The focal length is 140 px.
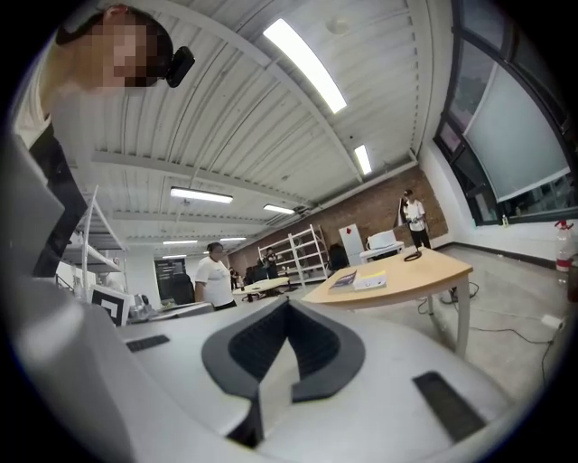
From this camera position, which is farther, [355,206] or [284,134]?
[355,206]

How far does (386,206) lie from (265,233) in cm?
465.2

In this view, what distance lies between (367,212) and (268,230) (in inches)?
152.02

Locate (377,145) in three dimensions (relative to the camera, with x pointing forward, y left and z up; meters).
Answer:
(2.490, -2.107, 1.971)

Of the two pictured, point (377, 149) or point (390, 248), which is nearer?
point (390, 248)

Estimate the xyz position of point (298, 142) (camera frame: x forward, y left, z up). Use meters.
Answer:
(2.126, -0.199, 1.535)

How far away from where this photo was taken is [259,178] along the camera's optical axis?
113.49 inches

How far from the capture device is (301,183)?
11.573 ft

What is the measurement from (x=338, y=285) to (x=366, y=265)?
28.57 inches

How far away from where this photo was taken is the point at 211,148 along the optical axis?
175.6cm

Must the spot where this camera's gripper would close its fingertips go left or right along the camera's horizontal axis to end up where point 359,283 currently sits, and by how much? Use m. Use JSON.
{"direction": "right", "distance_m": 0.493}

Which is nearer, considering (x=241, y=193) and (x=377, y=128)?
(x=377, y=128)

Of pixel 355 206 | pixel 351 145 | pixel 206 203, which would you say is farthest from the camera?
pixel 355 206

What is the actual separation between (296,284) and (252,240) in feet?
8.65

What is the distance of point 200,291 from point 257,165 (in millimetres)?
2333

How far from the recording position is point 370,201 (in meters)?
3.91

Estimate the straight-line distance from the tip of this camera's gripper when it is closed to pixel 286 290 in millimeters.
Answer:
4994

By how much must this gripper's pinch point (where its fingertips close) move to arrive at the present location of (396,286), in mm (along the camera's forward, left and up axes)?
(465, -582, -243)

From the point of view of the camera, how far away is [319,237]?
504.3 centimetres

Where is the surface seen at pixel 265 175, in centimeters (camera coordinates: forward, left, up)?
(284.7, 46.6, 119.5)

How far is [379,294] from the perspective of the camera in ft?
1.87

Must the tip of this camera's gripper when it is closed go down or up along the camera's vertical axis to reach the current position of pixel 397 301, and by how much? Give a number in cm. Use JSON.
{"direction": "down", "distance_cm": 29.4}

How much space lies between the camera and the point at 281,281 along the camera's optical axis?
6.992 feet

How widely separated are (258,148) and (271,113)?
661mm

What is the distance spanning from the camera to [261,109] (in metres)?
1.40

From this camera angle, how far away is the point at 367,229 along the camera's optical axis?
13.111ft

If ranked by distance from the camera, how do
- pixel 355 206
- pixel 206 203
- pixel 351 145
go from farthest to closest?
pixel 355 206, pixel 206 203, pixel 351 145
